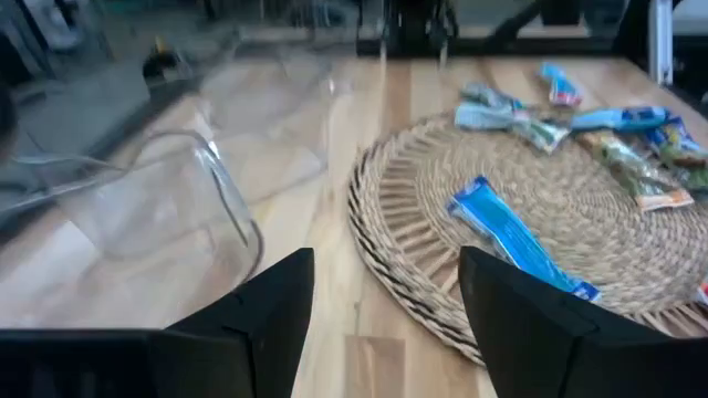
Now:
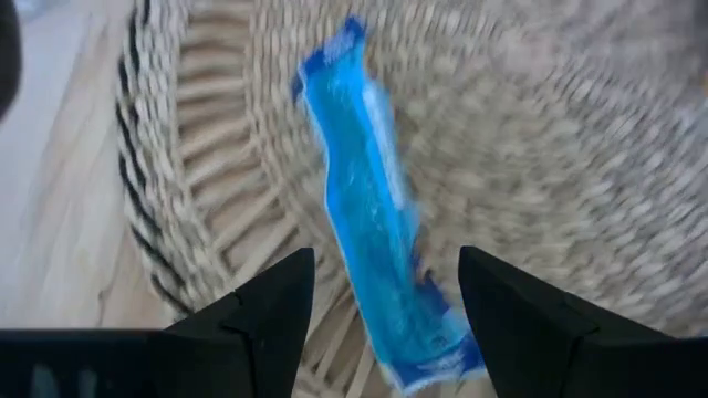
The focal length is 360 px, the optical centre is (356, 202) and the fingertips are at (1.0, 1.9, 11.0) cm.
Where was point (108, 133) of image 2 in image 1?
[343, 231]
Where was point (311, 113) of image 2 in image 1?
[468, 212]
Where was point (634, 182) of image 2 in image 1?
[628, 240]
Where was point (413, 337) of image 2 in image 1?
[559, 279]
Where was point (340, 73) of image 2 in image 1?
[479, 196]
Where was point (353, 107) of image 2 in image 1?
[496, 206]
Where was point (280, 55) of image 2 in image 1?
[435, 198]
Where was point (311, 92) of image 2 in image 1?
[466, 204]
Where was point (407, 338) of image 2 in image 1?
[557, 279]
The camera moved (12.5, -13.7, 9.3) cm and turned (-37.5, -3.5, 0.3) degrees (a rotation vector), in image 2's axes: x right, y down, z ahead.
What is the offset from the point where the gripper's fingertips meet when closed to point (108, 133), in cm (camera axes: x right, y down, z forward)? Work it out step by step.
In image 1: (343, 231)
Lens distortion: small
Corrected for the turn = (343, 231) rotated by (37.5, 3.5, -0.3) degrees = (365, -31)
Shift in x = 365 - 108 = 257 px
Pixels from centre = 365 - 356 = 9 px
Depth = (focal length * move right - pixels from centre * move ahead) / shift = (360 * 12.5 - 9 * 9.3) / 257 = (4500 - 83.7) / 257 = 4416.3 / 257 = 17.2 cm
Right of the camera: about -12.0 cm
Down from the camera: about -3.4 cm
Offset = (right, down, depth) - fingertips = (-12.0, -3.4, 17.2) - (1.0, 1.9, 11.0) = (-13.0, -5.3, 6.2) cm
Between the fingers? no
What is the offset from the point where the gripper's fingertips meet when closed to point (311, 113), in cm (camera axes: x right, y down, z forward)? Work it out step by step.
In image 1: (468, 212)
Lens distortion: small
Corrected for the turn = (468, 212) rotated by (37.5, 3.5, -0.3) degrees = (523, -63)
Shift in x = 523 - 311 = 212 px
Pixels from centre = 523 - 356 = 167 px
Depth = (focal length * move right - pixels from centre * move ahead) / shift = (360 * 12.5 - 167 * 9.3) / 212 = (4500 - 1553.1) / 212 = 2946.9 / 212 = 13.9 cm
Right of the camera = (x - centre x) * depth / focal length = (311 - 356) * 13.9 / 360 = -1.7 cm
Down from the camera = (y - centre y) * depth / focal length = (113 - 202) * 13.9 / 360 = -3.4 cm
Offset = (right, down, depth) - fingertips = (-1.7, -3.4, 13.9) - (1.0, 1.9, 11.0) = (-2.7, -5.3, 2.9) cm
Between the fingers? no
